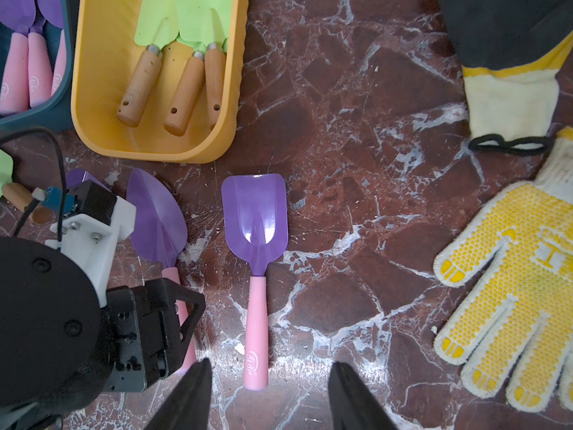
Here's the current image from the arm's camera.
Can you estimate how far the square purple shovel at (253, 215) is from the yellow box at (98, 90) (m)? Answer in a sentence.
As the crow flies, the yellow box at (98, 90) to the square purple shovel at (253, 215) is 0.208m.
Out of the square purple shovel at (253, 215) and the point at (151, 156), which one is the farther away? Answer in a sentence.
Between the square purple shovel at (253, 215) and the point at (151, 156), the object deeper in the scene is the square purple shovel at (253, 215).
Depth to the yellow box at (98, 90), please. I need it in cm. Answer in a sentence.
The yellow box at (98, 90) appears at a camera distance of 27.1cm.
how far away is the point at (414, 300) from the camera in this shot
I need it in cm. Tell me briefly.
Measured from the camera, the point at (414, 300) is 26.9cm away.
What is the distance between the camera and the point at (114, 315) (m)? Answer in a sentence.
Along the camera's viewing axis, the point at (114, 315) is 0.175m out.
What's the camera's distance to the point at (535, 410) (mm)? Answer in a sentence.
The estimated depth of the point at (535, 410) from the camera is 247mm.
